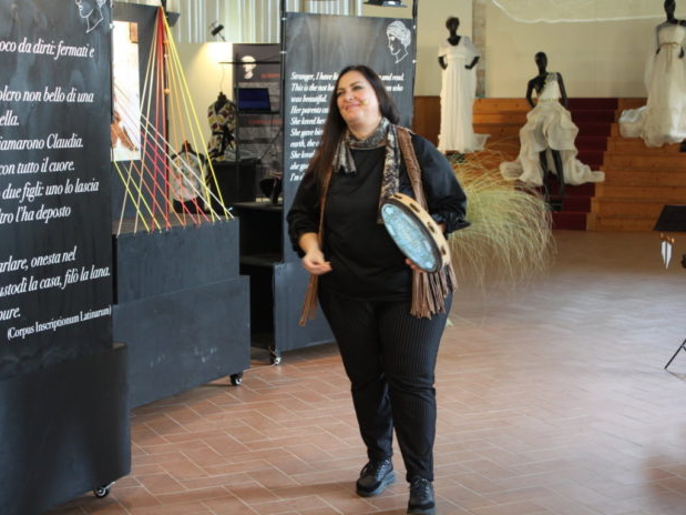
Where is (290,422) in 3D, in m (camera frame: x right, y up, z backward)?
(-0.26, -0.83, -5.38)

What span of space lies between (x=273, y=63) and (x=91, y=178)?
893cm

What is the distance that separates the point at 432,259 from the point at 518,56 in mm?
15347

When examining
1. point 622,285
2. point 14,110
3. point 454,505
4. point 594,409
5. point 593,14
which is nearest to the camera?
point 14,110

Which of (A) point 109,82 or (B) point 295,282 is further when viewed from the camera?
(B) point 295,282

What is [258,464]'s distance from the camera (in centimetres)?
472

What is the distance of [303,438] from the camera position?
16.7 feet

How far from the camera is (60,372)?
3.87m

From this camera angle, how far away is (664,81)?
1475cm

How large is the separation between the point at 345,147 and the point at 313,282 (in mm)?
541

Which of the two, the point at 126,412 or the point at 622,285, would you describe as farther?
the point at 622,285

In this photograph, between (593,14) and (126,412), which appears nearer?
(126,412)

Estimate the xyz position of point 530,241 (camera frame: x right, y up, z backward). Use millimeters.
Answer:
(1389, 119, -7939)

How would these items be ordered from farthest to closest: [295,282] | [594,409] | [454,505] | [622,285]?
1. [622,285]
2. [295,282]
3. [594,409]
4. [454,505]

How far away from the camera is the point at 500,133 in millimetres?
16934

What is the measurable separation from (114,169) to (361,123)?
2.59m

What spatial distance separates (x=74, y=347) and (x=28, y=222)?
55cm

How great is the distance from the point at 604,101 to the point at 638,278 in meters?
7.35

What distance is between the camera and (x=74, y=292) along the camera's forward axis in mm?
3898

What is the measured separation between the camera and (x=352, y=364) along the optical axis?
4.12 m

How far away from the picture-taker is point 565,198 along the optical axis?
1513 cm

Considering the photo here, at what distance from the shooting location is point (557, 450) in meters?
4.90

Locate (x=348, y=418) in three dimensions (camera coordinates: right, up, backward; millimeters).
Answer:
(28, -818, -5434)
